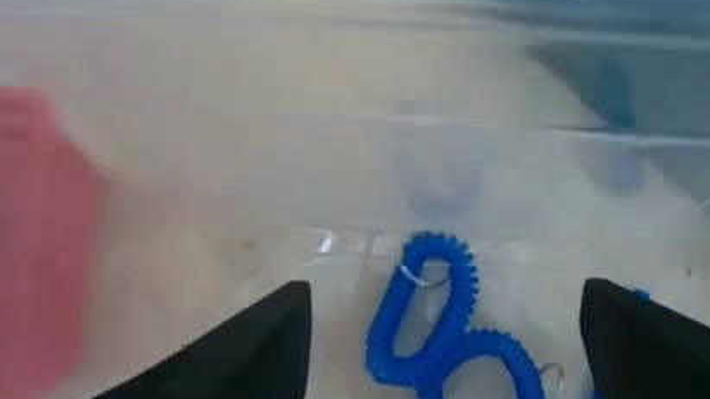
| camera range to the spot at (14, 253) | 7.6 inches |
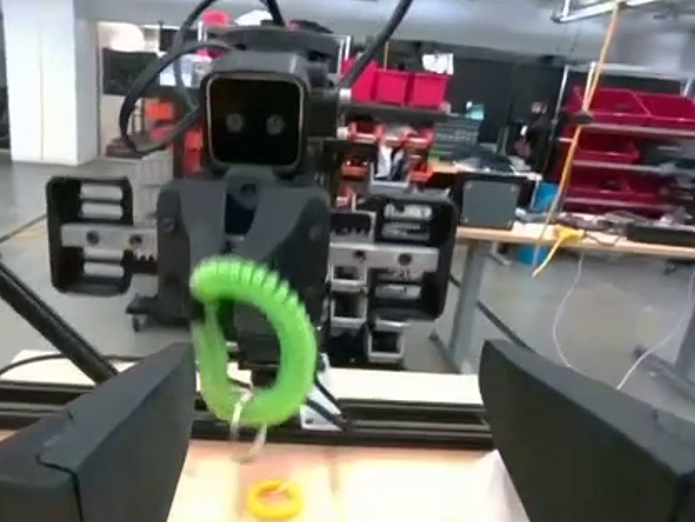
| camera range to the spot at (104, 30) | 172.3 inches |
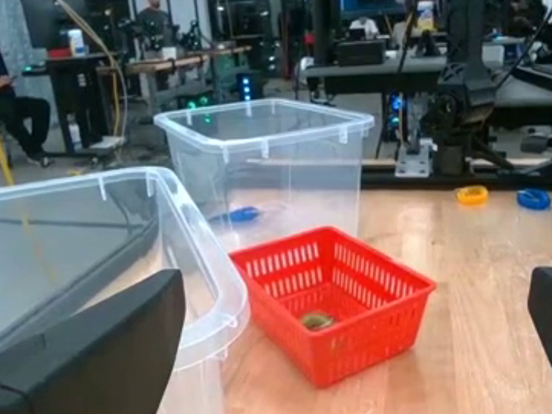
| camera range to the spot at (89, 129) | 141.7 inches |
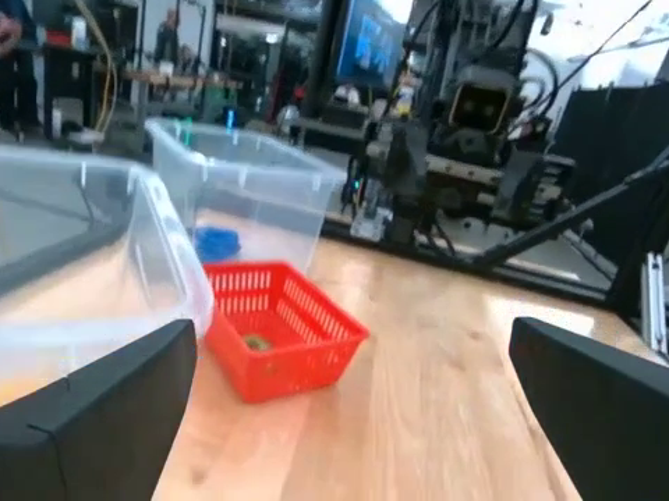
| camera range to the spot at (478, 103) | 15.7 inches |
